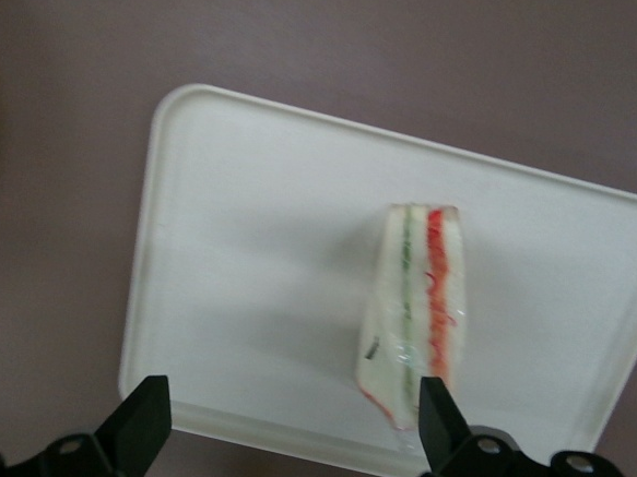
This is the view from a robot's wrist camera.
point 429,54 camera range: 0.279 metres
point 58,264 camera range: 0.325 metres
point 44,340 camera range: 0.339 metres
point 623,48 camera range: 0.273 metres
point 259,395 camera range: 0.340 metres
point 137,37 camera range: 0.286 metres
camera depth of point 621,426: 0.332 metres
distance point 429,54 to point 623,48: 0.126 metres
